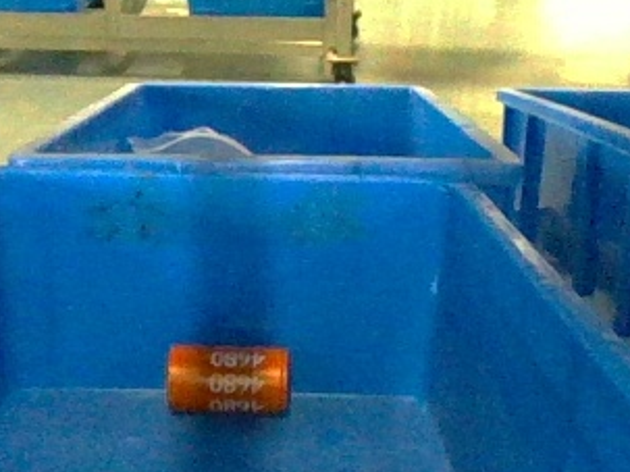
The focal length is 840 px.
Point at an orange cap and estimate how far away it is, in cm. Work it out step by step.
Pixel: (231, 381)
Edge pixels: (166, 378), (289, 381)
Span in pixels = sqrt((289 - 166)^2 + (381 - 378)^2) = 123 px
Physical span ≈ 8.0 cm
Distance = focal length * physical span / span in pixels = 840 * 8.0 / 123 = 54.6 cm
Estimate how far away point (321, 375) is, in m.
0.585
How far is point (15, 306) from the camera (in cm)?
56.1
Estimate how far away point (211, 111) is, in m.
0.960
